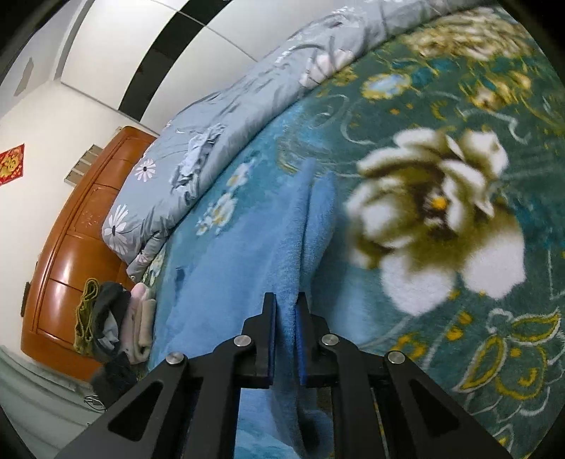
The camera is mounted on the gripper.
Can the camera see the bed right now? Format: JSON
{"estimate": true}
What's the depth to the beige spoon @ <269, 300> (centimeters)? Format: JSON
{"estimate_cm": null}
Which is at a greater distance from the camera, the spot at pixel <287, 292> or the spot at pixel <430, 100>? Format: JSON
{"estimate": "spot at pixel <430, 100>"}
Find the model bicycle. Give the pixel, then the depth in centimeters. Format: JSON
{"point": null, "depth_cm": null}
